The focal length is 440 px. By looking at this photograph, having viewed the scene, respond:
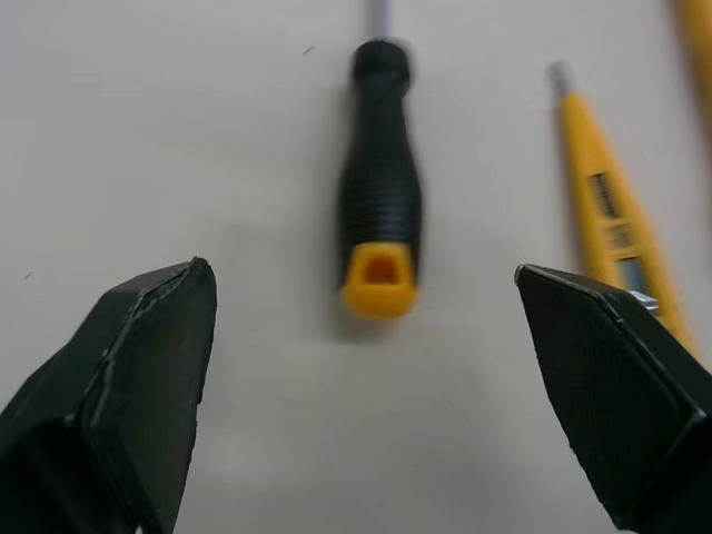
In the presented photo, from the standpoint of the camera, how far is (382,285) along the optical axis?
11.2 cm

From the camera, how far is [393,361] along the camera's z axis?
0.111m

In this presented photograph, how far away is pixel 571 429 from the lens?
0.255 ft

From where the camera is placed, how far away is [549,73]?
14.6cm

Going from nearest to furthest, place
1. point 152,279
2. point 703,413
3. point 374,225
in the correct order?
point 703,413
point 152,279
point 374,225

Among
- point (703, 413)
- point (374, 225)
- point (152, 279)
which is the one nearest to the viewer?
point (703, 413)

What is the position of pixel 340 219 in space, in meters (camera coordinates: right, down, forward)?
(-0.004, -0.013, 0.125)

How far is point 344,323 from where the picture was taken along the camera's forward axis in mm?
118

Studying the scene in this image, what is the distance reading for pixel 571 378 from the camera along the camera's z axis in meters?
0.078

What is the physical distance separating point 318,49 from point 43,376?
132 mm

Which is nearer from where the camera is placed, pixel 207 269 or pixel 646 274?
pixel 207 269

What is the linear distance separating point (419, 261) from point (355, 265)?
0.017 metres

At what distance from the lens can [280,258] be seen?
0.125 m

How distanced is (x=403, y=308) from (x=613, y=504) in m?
0.058

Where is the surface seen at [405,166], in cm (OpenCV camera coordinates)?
(1.5, -2.8, 12.5)

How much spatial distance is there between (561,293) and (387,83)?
0.086 meters

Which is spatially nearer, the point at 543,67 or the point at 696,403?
the point at 696,403

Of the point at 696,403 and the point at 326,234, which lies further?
the point at 326,234

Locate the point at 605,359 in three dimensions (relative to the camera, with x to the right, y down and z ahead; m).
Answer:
(0.039, 0.015, 0.068)

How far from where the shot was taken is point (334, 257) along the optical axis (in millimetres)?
124

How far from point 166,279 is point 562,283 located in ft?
0.234

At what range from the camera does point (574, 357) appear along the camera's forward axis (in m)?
0.076

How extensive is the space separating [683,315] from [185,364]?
12.7 centimetres
